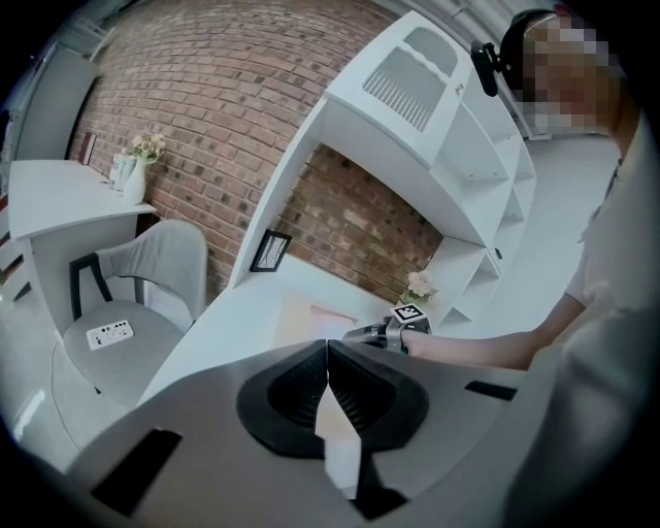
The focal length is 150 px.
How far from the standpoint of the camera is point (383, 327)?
321 mm

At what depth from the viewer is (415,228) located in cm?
71.2

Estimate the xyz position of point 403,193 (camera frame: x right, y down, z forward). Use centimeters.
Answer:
(29.0, -27.4, 53.7)

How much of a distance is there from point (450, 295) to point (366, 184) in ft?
1.89

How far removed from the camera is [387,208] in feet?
2.17

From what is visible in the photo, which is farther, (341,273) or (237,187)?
(341,273)

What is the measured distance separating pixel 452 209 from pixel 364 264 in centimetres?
43.5

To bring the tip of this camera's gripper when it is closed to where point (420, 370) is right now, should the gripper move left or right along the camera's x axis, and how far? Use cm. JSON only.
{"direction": "right", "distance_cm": 3.5}

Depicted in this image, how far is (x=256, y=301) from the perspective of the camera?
0.38 m

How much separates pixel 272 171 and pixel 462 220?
2.358ft

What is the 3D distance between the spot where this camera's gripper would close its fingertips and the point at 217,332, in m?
0.26

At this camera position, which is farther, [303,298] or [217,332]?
[303,298]

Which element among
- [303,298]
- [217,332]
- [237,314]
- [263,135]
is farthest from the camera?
[263,135]

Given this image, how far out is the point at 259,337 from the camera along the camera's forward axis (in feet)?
0.93

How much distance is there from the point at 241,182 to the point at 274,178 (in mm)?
381

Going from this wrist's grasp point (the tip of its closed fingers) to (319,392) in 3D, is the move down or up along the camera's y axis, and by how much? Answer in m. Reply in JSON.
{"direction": "down", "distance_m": 0.038}

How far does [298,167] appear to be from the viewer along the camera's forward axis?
1.417 feet

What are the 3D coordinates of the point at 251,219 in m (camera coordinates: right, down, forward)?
(-0.324, -0.190, 0.603)

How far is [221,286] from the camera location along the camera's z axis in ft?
2.22

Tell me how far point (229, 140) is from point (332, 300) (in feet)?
2.63

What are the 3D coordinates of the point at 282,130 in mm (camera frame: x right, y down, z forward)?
(-186, -538, 499)

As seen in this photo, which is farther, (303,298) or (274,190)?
(303,298)

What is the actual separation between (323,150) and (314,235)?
0.36 metres

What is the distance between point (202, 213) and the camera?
1.832ft

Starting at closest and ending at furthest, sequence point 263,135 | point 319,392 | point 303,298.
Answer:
point 319,392 < point 303,298 < point 263,135

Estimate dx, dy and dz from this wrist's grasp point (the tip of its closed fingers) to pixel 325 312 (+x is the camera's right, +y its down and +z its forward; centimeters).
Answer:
(-1.7, 8.5, 31.9)

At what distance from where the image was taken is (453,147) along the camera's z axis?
1.544ft
